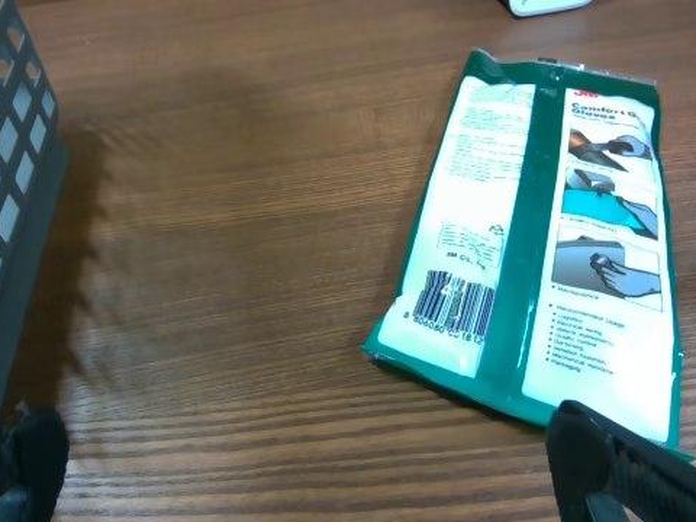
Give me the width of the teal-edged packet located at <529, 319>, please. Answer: ~133 mm
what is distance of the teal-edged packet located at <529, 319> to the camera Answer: ~228 mm
